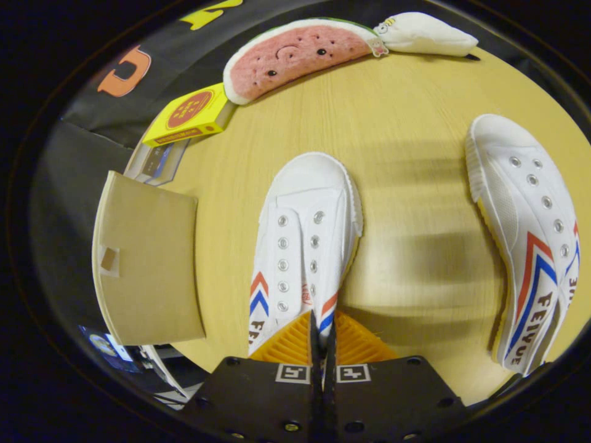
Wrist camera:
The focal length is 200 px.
For this image, determine the depth of the surface at <170, 188>. (Unit: cm) Roughly is fine. Answer in a sentence. The camera is separated from the surface at <170, 188> by 42 cm.
If I'm looking through this camera, how far away is the surface at <454, 168>? (Unit: cm) Roughly is fine. Answer in a sentence. From where the picture was taken, the surface at <454, 168> is about 13 cm away.
How far is the surface at <277, 104> from where the picture was taken? (Unit: cm) Roughly is fine. Answer in a sentence. The estimated depth of the surface at <277, 104> from the camera is 29 cm.
In terms of distance from the camera, by what margin does the surface at <231, 152> exceed the surface at <242, 344>? (Unit: cm) Roughly is fine. Answer in a sentence. The depth of the surface at <231, 152> exceeds that of the surface at <242, 344> by 10 cm.
Can you tell if the surface at <402, 171> is more than 31 cm away from the camera? No
distance from camera to the surface at <407, 335>? (Unit: cm) Roughly is fine. Answer in a sentence. The distance from the camera to the surface at <407, 335> is 12 cm.
Q: distance between the surface at <231, 152> and the surface at <402, 171>? (Unit: cm) Roughly is fine. Answer in a sentence. As the crow flies, the surface at <231, 152> to the surface at <402, 171> is 27 cm.
